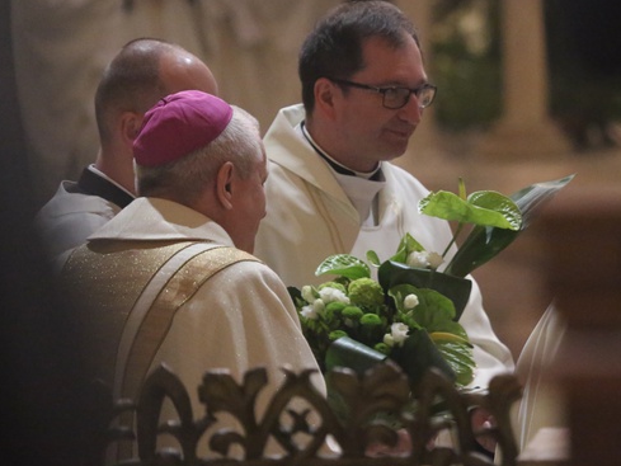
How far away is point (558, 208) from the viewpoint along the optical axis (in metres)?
3.40

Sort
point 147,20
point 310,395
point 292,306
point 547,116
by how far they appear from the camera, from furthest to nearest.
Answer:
point 547,116
point 147,20
point 292,306
point 310,395

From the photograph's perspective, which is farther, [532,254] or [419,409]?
[419,409]

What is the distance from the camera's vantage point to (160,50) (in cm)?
897

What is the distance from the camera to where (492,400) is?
4.79 m

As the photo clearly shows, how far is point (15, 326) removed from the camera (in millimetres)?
4147

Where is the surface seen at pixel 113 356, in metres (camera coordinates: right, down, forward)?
(-0.42, 0.26, 6.52)

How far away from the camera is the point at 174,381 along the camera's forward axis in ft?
16.4

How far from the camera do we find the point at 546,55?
74.6 ft

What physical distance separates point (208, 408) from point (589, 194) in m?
1.61

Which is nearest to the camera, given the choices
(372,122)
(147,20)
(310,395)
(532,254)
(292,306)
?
(532,254)

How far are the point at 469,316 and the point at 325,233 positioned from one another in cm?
56

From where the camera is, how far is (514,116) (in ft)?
75.5

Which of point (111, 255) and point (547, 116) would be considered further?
point (547, 116)

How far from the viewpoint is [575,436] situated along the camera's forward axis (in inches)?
154

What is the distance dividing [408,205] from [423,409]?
471cm

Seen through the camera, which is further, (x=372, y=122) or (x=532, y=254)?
(x=372, y=122)

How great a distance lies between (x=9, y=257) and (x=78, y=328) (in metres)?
0.57

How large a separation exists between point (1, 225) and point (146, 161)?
10.2 feet

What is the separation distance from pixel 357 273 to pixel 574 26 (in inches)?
171

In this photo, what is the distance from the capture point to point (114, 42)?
15144 mm

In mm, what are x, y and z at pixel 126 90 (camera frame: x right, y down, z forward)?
(-538, -415, 8870)

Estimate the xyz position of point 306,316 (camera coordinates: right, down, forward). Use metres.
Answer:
(-0.01, 0.20, 7.28)
